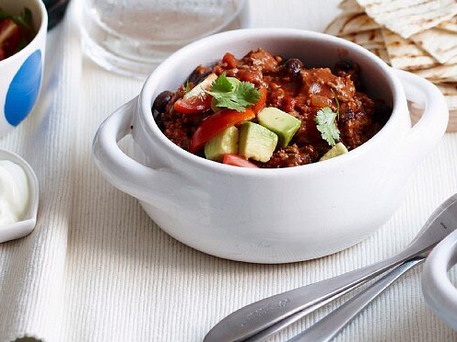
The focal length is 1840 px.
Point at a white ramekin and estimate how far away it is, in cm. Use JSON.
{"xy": [273, 192], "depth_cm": 83.8}
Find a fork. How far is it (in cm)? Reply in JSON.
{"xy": [331, 290], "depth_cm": 84.8}
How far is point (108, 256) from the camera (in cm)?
88.5
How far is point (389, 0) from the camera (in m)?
1.001
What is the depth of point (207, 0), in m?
1.021
